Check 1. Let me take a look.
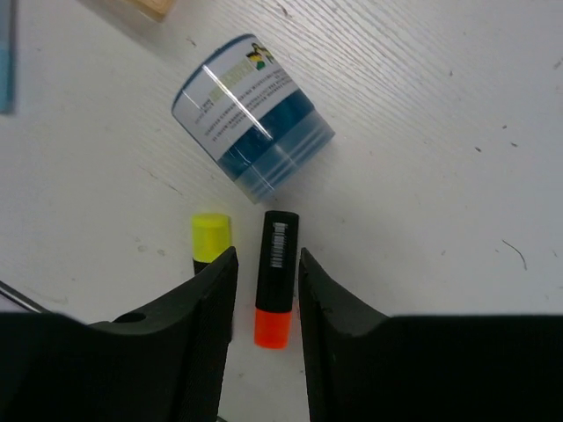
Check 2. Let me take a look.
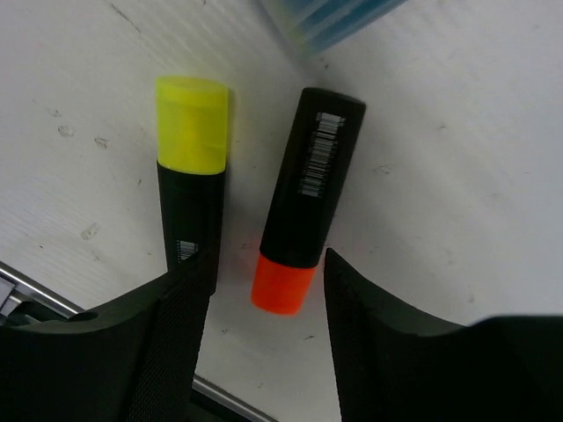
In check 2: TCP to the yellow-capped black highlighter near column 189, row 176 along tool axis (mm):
14
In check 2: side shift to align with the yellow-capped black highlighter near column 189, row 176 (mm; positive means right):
-29
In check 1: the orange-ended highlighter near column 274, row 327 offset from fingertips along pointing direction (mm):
16
